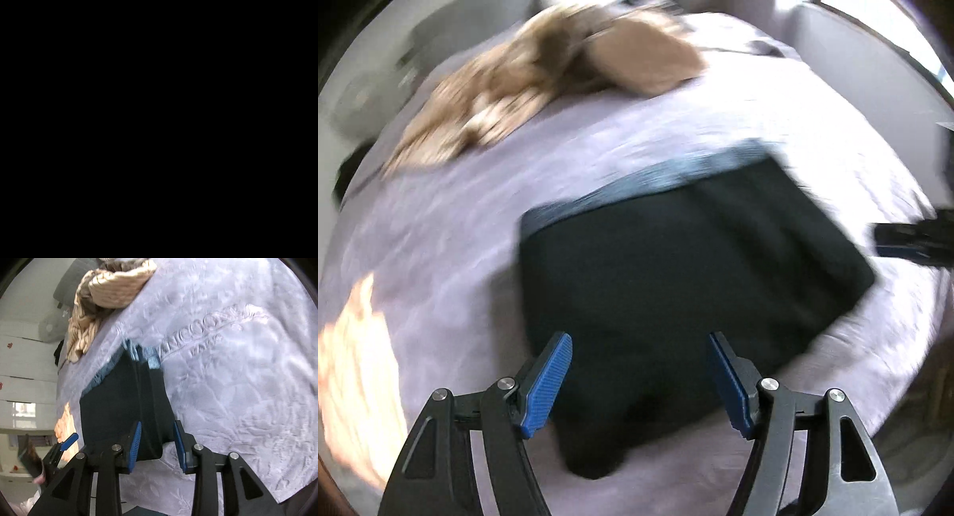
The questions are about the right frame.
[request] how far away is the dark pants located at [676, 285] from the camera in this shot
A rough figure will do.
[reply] 17 cm.
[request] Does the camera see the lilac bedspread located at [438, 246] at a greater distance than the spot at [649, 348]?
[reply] Yep.
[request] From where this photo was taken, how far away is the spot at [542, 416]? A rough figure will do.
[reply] 7 cm.
